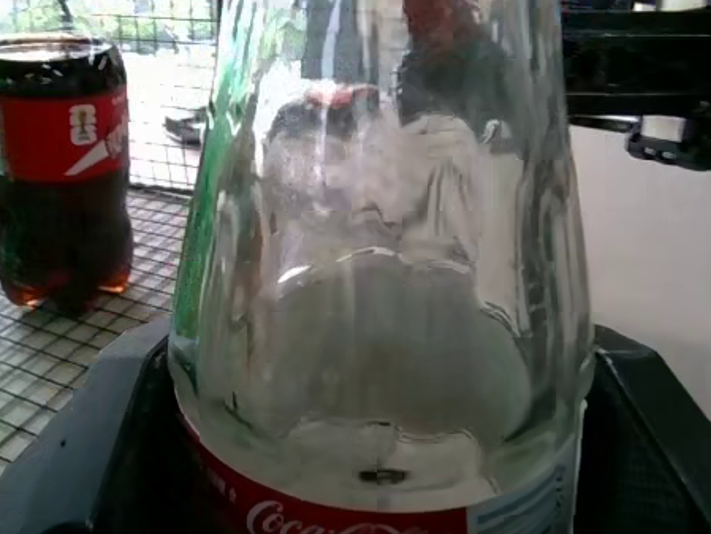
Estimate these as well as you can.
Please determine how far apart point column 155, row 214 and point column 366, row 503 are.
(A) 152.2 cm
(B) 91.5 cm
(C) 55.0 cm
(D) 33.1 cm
D
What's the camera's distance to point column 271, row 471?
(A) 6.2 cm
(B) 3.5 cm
A
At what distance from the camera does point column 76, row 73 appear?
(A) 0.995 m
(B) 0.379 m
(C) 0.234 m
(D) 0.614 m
C
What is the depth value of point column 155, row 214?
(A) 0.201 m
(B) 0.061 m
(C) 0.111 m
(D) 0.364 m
D
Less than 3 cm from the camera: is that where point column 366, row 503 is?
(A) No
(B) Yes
A
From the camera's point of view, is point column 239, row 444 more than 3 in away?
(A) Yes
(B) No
B
